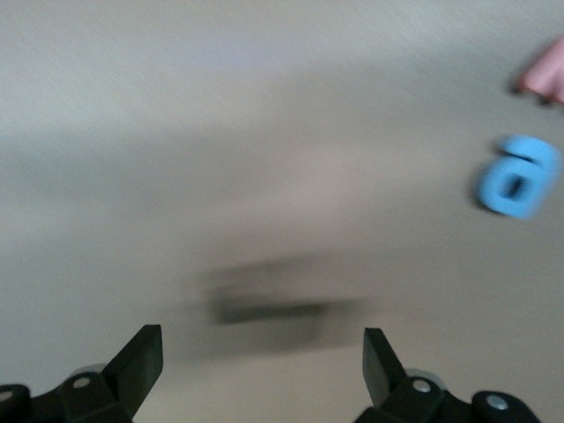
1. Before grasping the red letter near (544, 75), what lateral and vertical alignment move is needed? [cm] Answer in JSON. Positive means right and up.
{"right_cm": 11.5, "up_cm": 12.0}
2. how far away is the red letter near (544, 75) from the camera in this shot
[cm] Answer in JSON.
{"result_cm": 13.6}
